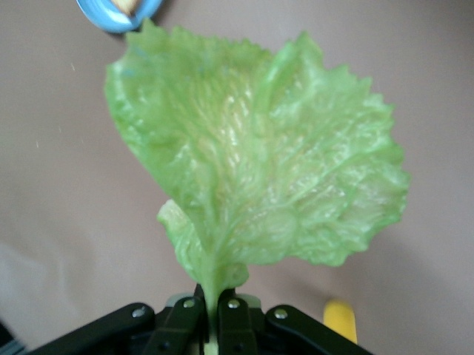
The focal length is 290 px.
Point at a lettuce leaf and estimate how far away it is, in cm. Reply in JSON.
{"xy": [272, 151], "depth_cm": 11.8}
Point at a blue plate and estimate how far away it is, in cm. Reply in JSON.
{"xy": [101, 12], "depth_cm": 49.2}
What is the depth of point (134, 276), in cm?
59.3
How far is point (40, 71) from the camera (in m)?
0.584
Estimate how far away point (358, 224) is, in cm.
14.7
